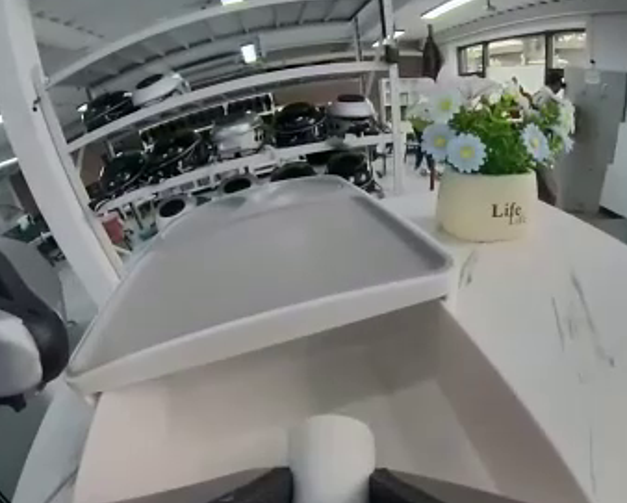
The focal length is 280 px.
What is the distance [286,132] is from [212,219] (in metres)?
1.624

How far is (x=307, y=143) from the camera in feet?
5.691

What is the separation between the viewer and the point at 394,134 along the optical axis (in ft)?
5.649

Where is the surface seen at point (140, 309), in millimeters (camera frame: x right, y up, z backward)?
(-109, -30, -160)

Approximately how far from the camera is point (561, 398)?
0.390 feet

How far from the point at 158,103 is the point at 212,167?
1.796 ft

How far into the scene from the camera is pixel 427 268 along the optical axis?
13.2 cm

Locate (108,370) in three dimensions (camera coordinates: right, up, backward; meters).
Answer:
(-0.095, -0.048, -0.105)

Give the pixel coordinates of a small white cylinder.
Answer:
(331, 461)

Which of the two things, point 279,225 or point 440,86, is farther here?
point 440,86

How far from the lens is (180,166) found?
164.6cm

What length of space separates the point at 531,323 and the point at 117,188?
2.087 meters

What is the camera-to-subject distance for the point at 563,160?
114.08 inches

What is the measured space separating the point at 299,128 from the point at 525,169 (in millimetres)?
1615

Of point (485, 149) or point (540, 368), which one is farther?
point (485, 149)

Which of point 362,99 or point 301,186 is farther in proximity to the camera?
point 362,99

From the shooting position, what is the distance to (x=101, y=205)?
1.610 m

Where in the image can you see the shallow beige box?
[190, 433]

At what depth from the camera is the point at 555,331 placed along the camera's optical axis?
168 millimetres
